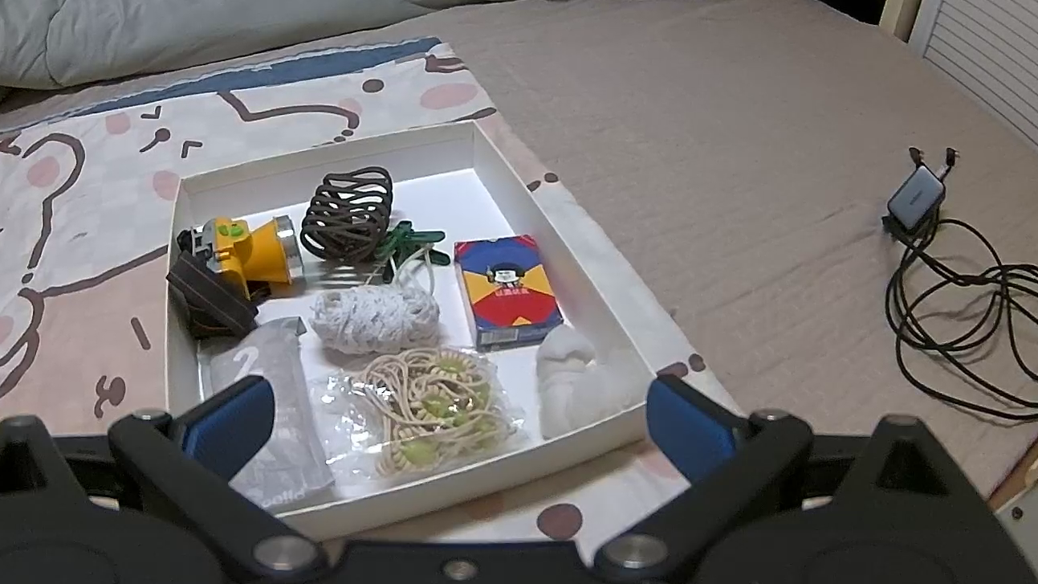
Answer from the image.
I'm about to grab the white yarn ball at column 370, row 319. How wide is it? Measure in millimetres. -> 43 mm
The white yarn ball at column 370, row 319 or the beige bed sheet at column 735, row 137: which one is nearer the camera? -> The white yarn ball
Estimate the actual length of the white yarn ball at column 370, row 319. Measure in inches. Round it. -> 3 in
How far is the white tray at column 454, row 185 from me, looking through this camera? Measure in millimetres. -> 536 mm
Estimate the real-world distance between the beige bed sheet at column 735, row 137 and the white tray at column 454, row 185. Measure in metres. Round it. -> 0.34 m
